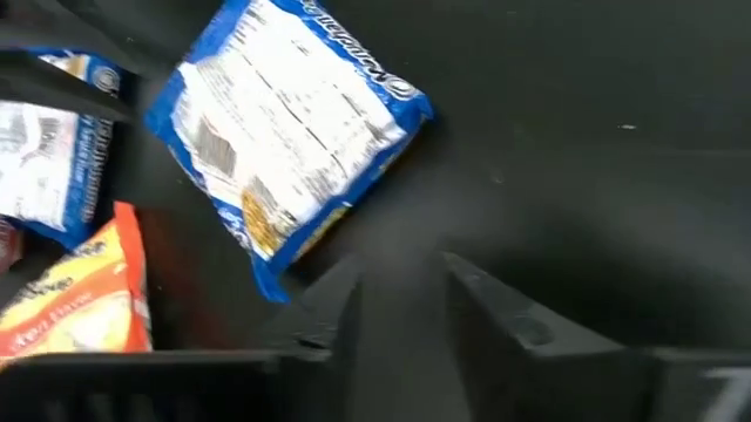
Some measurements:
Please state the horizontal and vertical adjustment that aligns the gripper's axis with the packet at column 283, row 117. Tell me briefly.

Go 5.2 centimeters to the left and 3.4 centimeters up.

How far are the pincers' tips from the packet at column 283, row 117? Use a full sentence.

Distance from the claw tips to the packet at column 283, row 117 is estimated at 10.1 centimeters.

